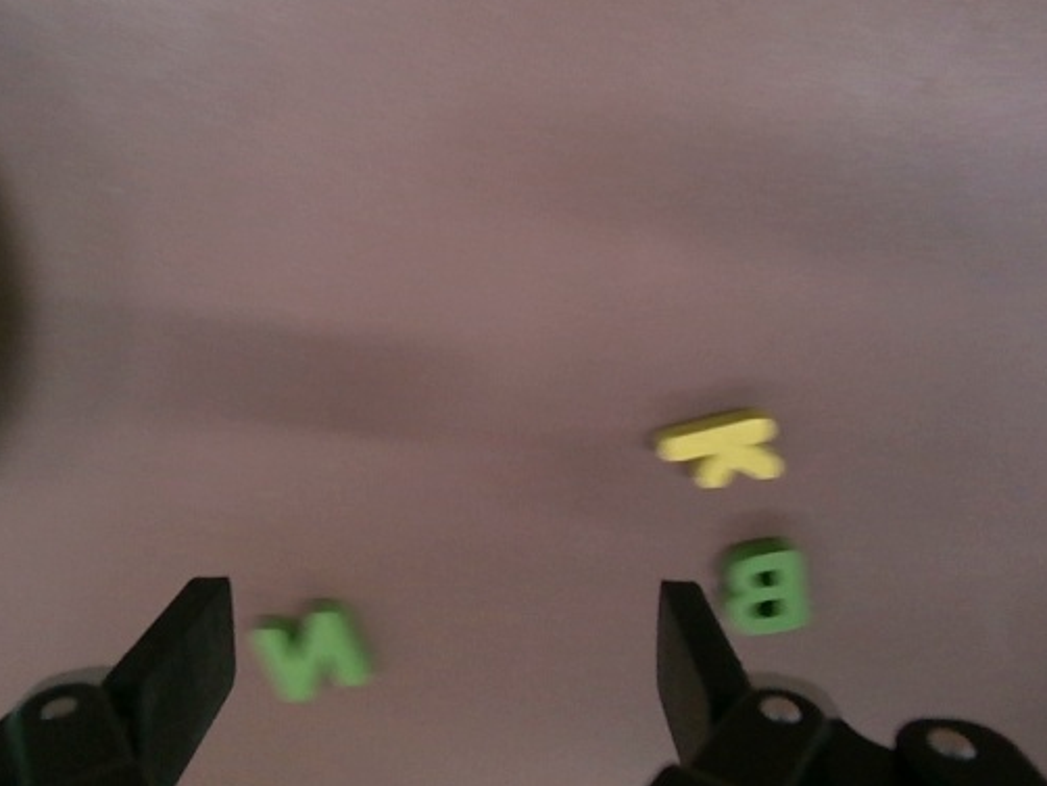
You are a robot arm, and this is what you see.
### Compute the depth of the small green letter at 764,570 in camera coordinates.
about 0.264 meters

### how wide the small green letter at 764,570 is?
about 0.026 meters

